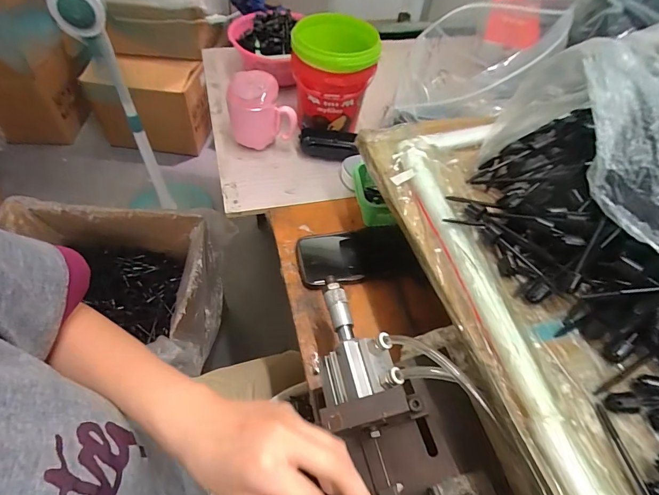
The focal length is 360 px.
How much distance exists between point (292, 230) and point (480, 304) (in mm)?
289

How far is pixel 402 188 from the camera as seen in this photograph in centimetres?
38.8

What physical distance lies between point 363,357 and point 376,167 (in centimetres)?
21.1

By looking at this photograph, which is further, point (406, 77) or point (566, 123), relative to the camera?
point (406, 77)

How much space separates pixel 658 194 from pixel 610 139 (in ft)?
0.16

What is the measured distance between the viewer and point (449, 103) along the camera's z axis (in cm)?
49.9

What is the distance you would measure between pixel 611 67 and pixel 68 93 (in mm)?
1904

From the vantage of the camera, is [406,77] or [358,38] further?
[358,38]

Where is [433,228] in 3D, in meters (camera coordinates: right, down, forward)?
(0.098, -0.017, 0.348)

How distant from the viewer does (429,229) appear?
351 millimetres

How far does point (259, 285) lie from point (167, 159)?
28.79 inches

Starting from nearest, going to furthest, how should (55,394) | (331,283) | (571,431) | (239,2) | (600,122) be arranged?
1. (55,394)
2. (571,431)
3. (600,122)
4. (331,283)
5. (239,2)

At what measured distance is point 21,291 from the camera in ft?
0.80

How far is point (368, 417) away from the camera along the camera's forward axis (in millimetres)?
280

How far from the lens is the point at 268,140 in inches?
24.14

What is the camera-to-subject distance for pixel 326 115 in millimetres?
596

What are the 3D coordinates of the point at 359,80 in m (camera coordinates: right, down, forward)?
(0.044, -0.249, 0.554)

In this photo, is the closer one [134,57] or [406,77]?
[406,77]

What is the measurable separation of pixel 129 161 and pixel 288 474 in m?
1.72

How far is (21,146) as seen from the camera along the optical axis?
1599mm

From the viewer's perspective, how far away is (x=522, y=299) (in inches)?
12.59

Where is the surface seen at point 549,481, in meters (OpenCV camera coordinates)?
(0.140, 0.150, 0.230)

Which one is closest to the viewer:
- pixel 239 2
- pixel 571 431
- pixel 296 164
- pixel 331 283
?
pixel 571 431
